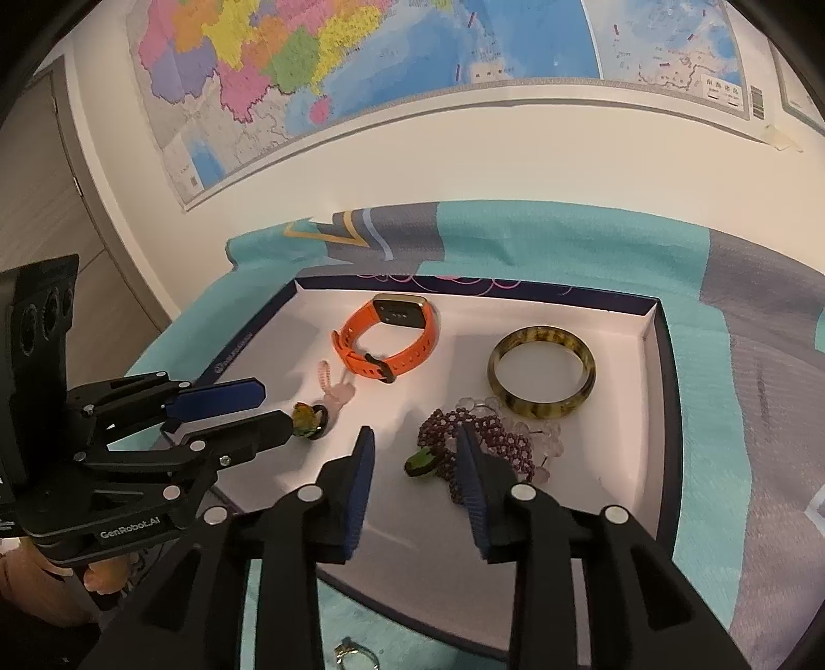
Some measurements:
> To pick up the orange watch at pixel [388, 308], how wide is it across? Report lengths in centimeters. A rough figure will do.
7 cm
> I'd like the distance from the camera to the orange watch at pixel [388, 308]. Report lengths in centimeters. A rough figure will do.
22 cm
